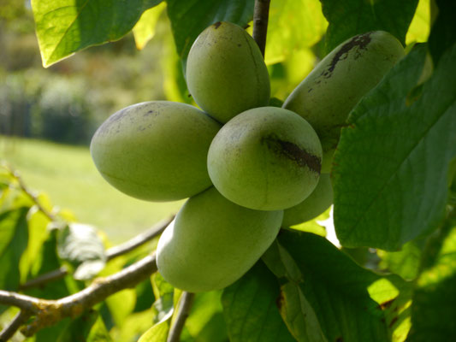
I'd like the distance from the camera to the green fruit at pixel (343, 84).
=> About 33 centimetres from the camera.
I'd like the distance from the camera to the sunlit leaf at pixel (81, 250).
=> About 48 centimetres from the camera.
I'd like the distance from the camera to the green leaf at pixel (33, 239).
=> About 57 centimetres from the camera.
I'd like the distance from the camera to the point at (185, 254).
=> About 34 centimetres from the camera.
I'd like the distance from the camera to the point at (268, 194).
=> About 31 centimetres from the camera.
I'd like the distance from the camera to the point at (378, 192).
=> About 30 centimetres from the camera.
